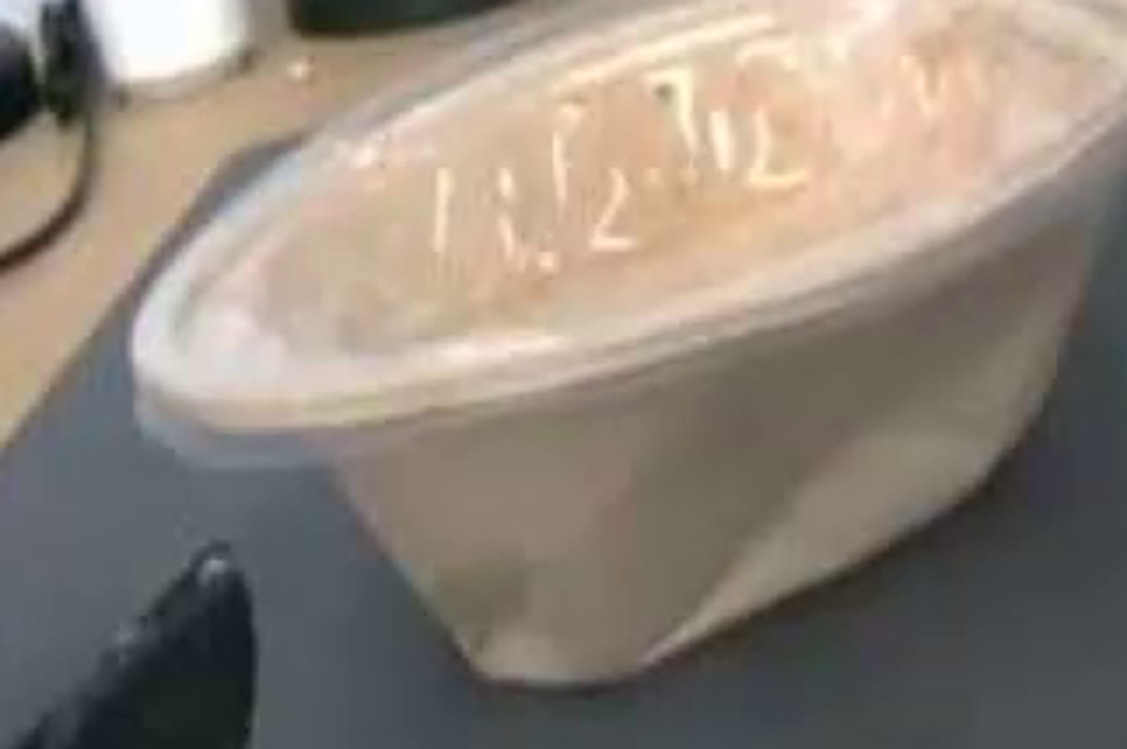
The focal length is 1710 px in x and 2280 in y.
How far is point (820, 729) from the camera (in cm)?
29.4
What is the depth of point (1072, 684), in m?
0.292
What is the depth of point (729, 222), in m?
0.376
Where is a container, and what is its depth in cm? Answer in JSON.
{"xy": [684, 341], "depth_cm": 25.3}
